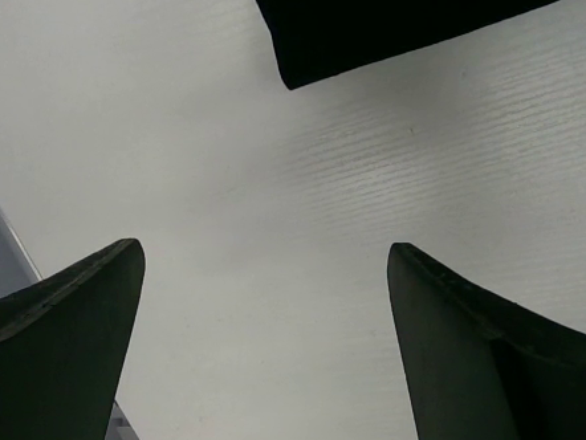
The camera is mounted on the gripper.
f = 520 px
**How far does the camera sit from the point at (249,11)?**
199 mm

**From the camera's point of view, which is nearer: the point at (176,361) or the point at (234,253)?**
The point at (234,253)

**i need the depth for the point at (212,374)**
298 mm

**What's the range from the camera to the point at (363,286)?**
245 mm

